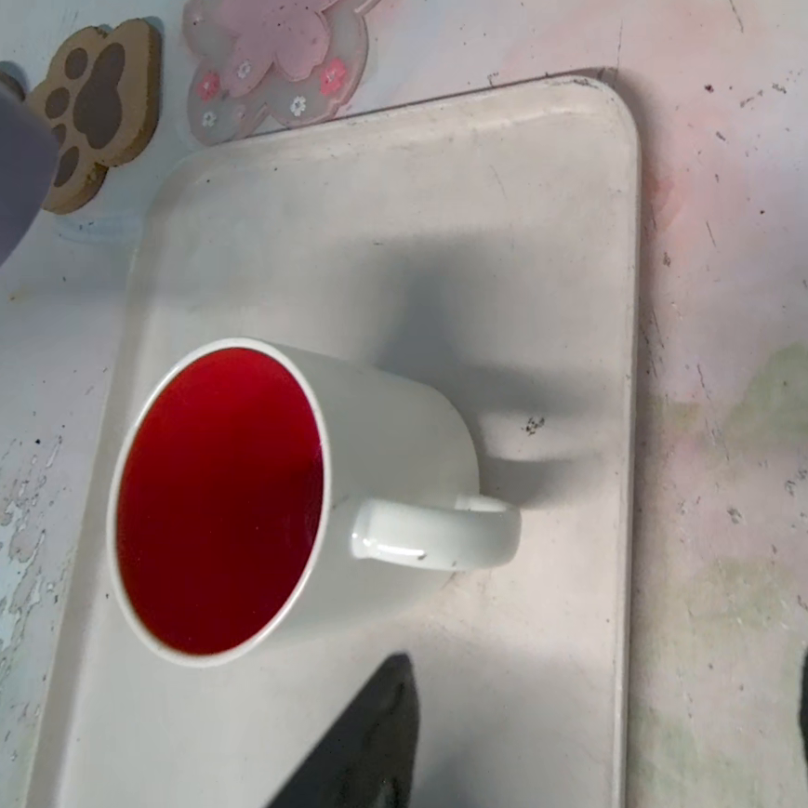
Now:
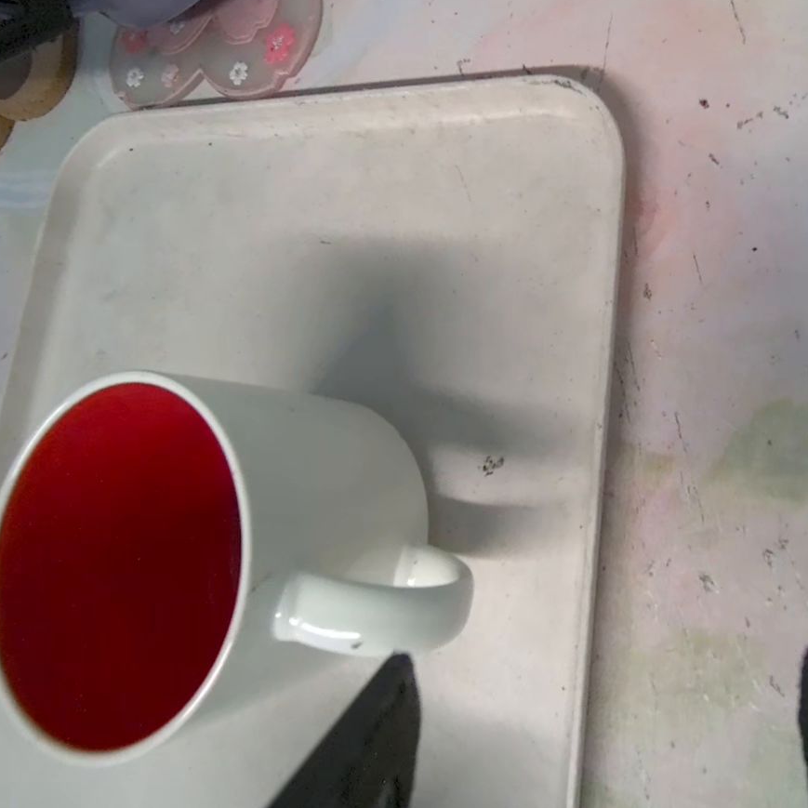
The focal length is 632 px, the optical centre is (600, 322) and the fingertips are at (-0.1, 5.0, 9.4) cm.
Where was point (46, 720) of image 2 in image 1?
[161, 631]
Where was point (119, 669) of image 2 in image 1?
[221, 589]
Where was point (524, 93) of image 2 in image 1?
[547, 95]
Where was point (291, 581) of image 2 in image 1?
[365, 505]
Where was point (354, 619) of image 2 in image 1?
[420, 537]
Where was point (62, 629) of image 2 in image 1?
[173, 563]
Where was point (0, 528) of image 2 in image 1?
[123, 477]
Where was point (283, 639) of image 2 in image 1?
[359, 557]
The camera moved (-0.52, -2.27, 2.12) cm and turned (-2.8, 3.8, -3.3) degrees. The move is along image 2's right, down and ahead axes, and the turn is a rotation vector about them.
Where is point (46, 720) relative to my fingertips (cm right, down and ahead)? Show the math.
Match in image 1: (161, 631)
Lens distortion: small
Without the rotation = (161, 631) rotated by (2.8, -3.8, 3.3) degrees = (89, 581)
Parallax in y = 581 - 720 = -139 px
Pixels from centre = 581 - 322 = 259 px
Depth = (focal length × move down - pixels from centre × move ahead) / parallax = (632 × (-2.27) - 259 × 2.12) / (-139) = (-1434.64 - 549.08) / (-139) = -1983.72 / (-139) = 14.3 cm
Right of the camera ≈ -12.7 cm
Down from the camera ≈ 8.5 cm
Offset = (right, down, depth) - fingertips = (-12.7, 8.5, 14.3) - (-0.1, 5.0, 9.4) = (-12.6, 3.5, 4.9) cm
Would the fingertips close on that exact spot? no
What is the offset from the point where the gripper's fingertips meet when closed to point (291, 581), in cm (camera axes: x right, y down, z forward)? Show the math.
Match in image 1: (365, 505)
Lens distortion: small
Without the rotation = (365, 505) rotated by (2.8, -3.8, 3.3) degrees = (310, 461)
Parallax in y = 461 - 581 = -120 px
Pixels from centre = 461 - 322 = 139 px
Depth = (focal length × move down - pixels from centre × move ahead) / parallax = (632 × (-2.27) - 139 × 2.12) / (-120) = (-1434.64 - 294.68) / (-120) = -1729.32 / (-120) = 14.4 cm
Right of the camera ≈ -7.0 cm
Down from the camera ≈ 5.5 cm
Offset = (right, down, depth) - fingertips = (-7.0, 5.5, 14.4) - (-0.1, 5.0, 9.4) = (-6.9, 0.5, 5.0) cm
Would the fingertips close on that exact spot? no
